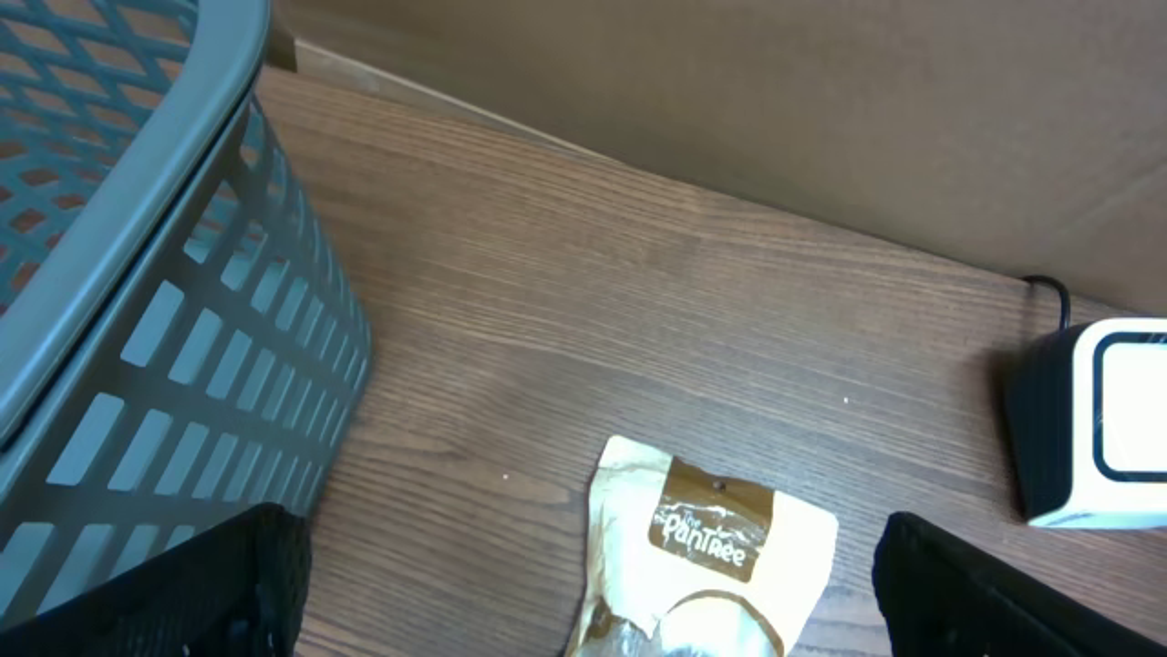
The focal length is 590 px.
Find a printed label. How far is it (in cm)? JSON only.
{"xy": [715, 510], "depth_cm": 36.4}
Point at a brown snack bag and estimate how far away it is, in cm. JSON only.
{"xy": [712, 548], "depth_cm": 35.6}
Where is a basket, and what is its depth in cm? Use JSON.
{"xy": [185, 327], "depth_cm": 18.7}
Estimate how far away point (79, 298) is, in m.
0.131
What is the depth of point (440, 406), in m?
0.410
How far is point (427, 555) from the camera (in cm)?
37.5
